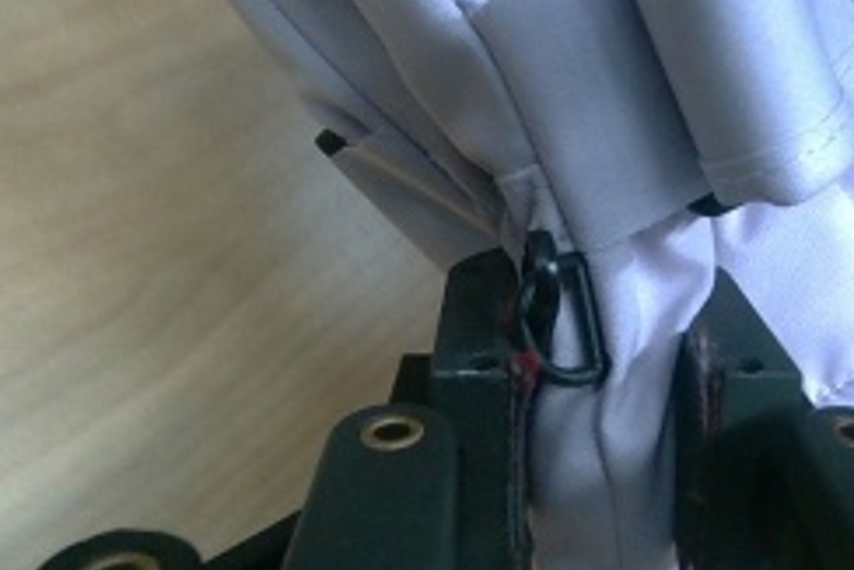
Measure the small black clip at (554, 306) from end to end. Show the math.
Physical span ≈ 1.7 cm
Edge pixels: (541, 234), (568, 385)
Apparent span = sqrt((568 - 541)^2 + (385 - 234)^2) = 153 px
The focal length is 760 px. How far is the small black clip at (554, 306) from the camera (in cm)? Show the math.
Distance = focal length * physical span / apparent span = 760 * 1.7 / 153 = 8.4 cm
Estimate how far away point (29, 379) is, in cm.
16.7
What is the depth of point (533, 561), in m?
0.09
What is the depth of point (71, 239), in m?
0.19
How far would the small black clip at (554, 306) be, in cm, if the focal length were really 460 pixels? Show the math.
Distance = focal length * physical span / apparent span = 460 * 1.7 / 153 = 5.1 cm
